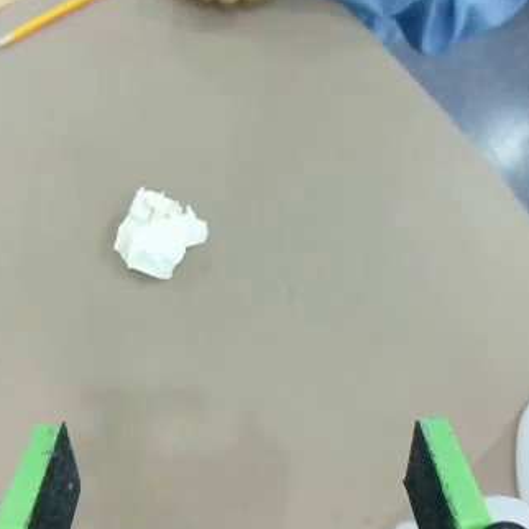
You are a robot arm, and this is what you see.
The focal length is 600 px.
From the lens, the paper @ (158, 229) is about 42.3 cm away.
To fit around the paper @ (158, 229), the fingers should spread 5.0 cm.
